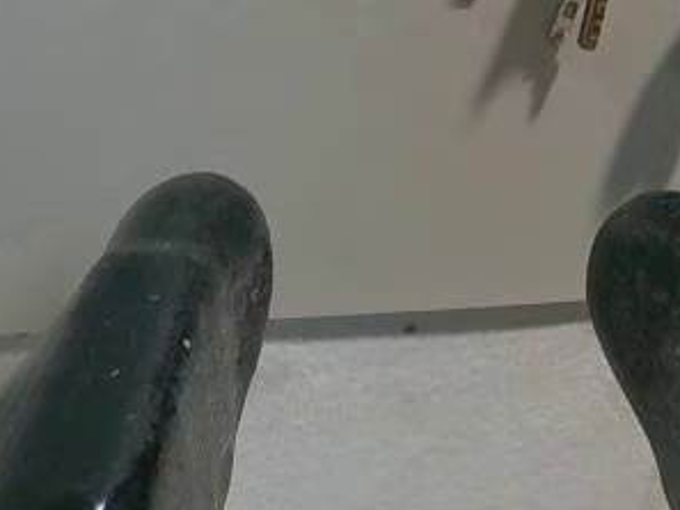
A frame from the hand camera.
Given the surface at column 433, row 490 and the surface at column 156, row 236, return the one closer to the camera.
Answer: the surface at column 156, row 236
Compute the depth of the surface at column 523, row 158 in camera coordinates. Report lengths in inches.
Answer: approximately 10.4 inches
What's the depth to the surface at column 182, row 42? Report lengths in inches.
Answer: approximately 8.5 inches
